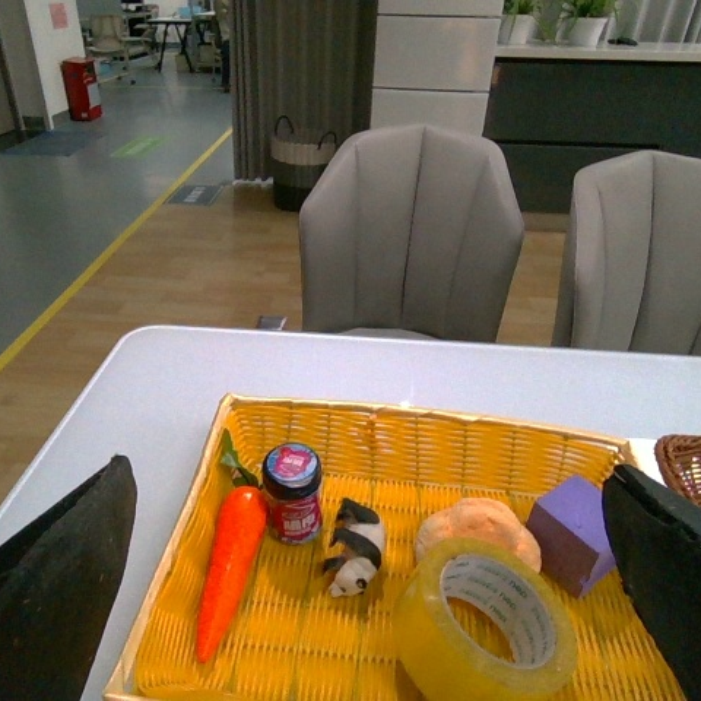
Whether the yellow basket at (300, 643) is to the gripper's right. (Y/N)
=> N
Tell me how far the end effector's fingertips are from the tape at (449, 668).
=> 303 millimeters
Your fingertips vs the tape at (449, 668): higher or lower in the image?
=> higher
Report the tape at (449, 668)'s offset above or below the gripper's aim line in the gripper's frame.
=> 264 millimeters down
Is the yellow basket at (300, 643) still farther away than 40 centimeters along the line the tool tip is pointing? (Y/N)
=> N
